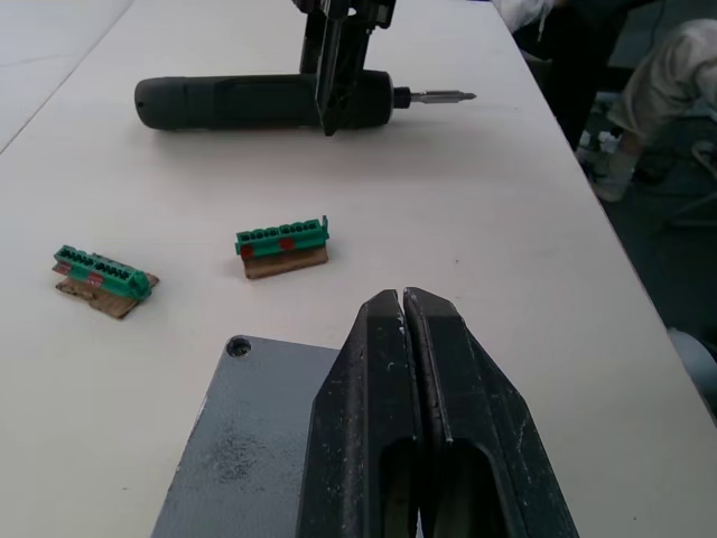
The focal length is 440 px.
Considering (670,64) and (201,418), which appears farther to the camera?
(670,64)

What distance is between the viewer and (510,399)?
0.063m

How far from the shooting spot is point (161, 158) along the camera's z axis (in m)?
0.272

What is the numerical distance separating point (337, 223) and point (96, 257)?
116 mm

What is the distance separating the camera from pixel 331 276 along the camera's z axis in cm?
21.4

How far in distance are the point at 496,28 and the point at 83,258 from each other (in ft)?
1.344

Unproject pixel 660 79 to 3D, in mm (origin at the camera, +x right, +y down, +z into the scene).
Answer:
(780, -488, 1117)

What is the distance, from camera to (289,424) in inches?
4.40

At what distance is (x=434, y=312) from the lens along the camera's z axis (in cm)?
7.6

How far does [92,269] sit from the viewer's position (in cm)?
19.4

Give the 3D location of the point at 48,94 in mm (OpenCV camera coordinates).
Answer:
(-225, -126, 314)

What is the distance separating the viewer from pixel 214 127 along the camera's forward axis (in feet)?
0.903

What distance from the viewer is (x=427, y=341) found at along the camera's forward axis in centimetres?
7.0

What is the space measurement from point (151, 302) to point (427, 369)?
17.1cm

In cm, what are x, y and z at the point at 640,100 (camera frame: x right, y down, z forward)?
(77.7, -46.3, 119.4)

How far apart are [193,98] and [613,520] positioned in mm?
285

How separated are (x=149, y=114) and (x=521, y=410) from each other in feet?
0.921

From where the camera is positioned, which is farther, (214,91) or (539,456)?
(214,91)

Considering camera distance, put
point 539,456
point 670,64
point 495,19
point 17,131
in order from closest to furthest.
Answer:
point 539,456, point 17,131, point 495,19, point 670,64

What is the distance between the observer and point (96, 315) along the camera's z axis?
195 millimetres

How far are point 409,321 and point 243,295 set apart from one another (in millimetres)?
143

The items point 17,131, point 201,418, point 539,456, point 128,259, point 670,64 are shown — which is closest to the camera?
point 539,456
